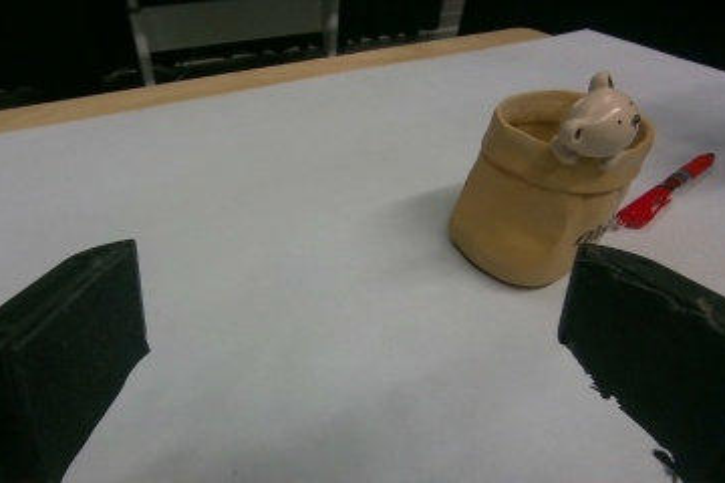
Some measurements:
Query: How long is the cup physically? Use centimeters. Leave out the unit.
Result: 10.4
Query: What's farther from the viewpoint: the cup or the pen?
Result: pen
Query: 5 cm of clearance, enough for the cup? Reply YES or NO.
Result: NO
